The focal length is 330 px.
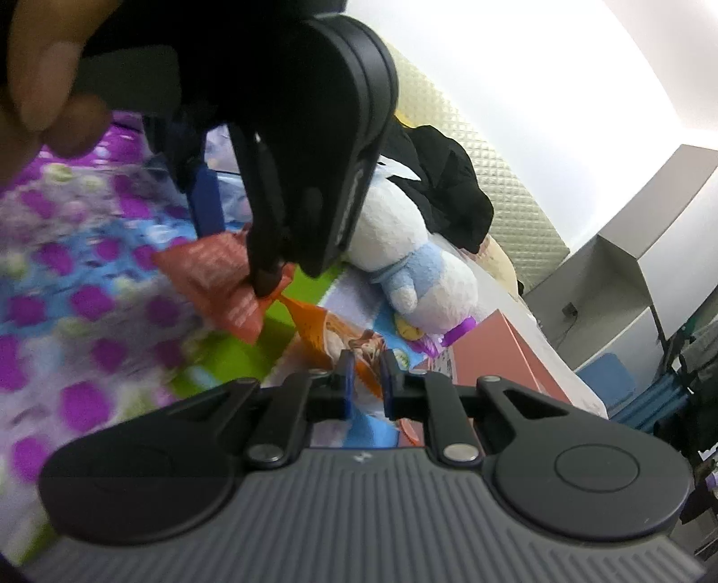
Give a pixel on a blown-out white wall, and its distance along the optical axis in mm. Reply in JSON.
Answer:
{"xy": [539, 67], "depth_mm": 1504}

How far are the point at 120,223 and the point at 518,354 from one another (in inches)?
11.69

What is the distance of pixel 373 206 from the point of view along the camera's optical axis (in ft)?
1.168

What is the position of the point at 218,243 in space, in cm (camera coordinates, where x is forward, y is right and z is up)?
(16.4, -7.7, 1.9)

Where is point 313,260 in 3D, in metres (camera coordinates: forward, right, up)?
(0.124, -0.019, 0.007)

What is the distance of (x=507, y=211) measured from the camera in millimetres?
1763

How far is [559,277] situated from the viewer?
1.888 m

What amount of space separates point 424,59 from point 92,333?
200.1 centimetres

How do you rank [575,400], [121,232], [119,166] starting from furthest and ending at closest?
[575,400]
[119,166]
[121,232]

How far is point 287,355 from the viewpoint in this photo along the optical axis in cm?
21.6

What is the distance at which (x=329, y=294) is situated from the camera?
12.75 inches

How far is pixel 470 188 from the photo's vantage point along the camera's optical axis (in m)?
0.834

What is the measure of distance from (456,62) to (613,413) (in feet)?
8.425

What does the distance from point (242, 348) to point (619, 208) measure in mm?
2393

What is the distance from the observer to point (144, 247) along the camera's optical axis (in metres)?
0.174

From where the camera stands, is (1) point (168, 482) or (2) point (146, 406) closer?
(1) point (168, 482)

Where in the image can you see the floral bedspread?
(67, 323)

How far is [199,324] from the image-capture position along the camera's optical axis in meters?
0.177

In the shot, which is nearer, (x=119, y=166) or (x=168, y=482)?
(x=168, y=482)
